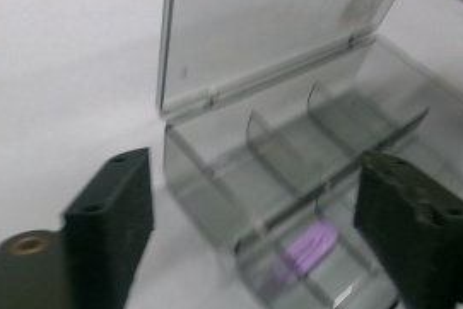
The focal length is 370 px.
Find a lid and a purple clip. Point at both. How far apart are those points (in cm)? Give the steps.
Lid: pixel (248, 29), depth ≈ 17.9 cm
Purple clip: pixel (313, 244), depth ≈ 19.9 cm
Difference in the image plane ≈ 11.3 cm
Depth difference = 19.9 - 17.9 = 2.0 cm
Distance = √(difference in the image plane² + depth difference²) = √(11.3² + 2.0²) = 11.5 cm
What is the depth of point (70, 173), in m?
0.20
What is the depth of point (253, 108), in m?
0.22
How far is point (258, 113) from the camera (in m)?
0.23
